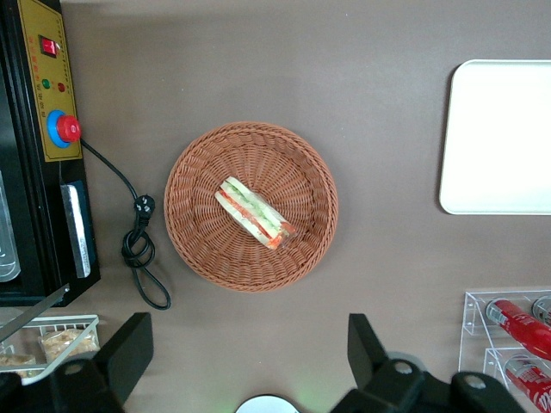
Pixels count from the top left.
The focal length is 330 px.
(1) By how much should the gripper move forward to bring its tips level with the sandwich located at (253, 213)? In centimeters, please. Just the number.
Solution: 36.5
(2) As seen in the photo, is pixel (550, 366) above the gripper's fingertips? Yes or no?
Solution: No
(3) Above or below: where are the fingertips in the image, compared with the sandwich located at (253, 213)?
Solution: Below
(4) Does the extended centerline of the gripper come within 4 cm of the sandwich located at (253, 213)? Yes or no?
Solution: Yes
